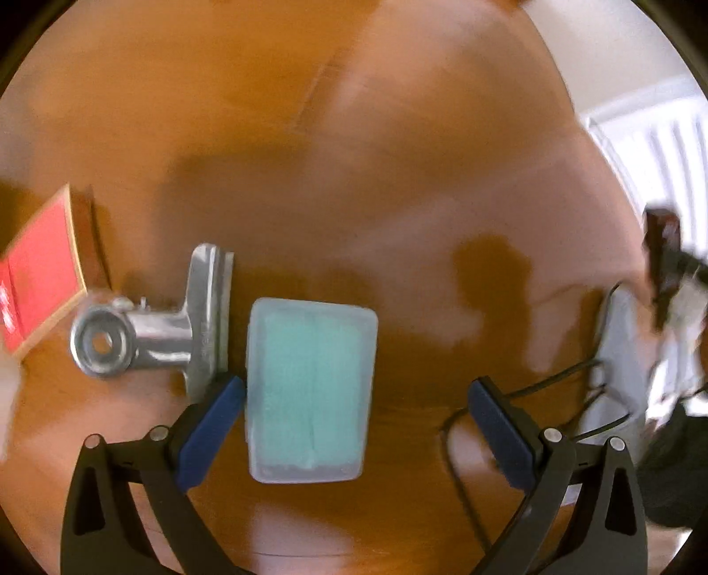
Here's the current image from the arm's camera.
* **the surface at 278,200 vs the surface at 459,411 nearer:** surface at 278,200
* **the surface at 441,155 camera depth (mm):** 166
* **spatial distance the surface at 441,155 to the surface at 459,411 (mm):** 178
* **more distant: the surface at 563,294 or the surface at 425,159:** surface at 563,294
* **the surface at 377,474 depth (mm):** 150
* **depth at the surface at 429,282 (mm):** 161
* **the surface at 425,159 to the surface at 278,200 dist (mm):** 100
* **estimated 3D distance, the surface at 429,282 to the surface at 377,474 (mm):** 127
